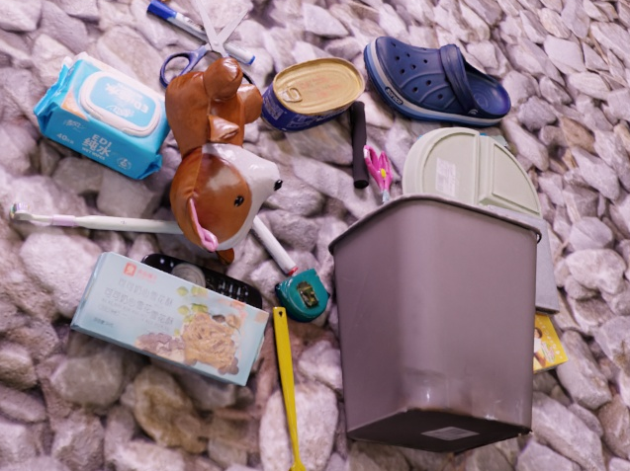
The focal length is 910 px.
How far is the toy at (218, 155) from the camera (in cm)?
94.0
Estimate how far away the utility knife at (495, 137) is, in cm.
128.6
